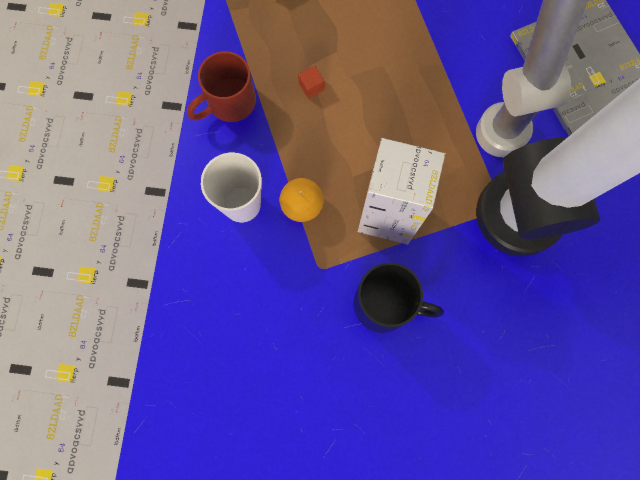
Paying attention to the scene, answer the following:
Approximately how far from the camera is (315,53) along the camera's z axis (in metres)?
0.92

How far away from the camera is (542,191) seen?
69.2cm

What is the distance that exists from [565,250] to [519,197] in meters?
0.18

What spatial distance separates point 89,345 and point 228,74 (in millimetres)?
896

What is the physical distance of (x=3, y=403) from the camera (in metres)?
1.45

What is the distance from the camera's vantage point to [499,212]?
82.7 centimetres

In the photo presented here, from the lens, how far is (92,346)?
1477 mm

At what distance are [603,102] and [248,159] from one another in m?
0.55

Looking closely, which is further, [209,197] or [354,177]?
[354,177]

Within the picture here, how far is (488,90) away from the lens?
2.976 ft

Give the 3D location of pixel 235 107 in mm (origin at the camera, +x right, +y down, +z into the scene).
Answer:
(-123, -193, 852)

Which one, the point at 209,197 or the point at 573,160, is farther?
the point at 209,197

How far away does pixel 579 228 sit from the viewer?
74.8cm

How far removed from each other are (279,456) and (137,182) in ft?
3.28

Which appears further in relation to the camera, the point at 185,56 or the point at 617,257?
the point at 185,56

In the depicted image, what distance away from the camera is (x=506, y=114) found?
0.80 metres

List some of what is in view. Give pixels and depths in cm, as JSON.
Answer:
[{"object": "mug", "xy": [224, 82], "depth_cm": 90.6}, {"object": "box", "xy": [400, 191], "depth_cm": 66.5}]

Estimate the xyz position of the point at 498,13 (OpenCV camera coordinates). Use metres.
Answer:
(0.285, -0.362, 0.936)
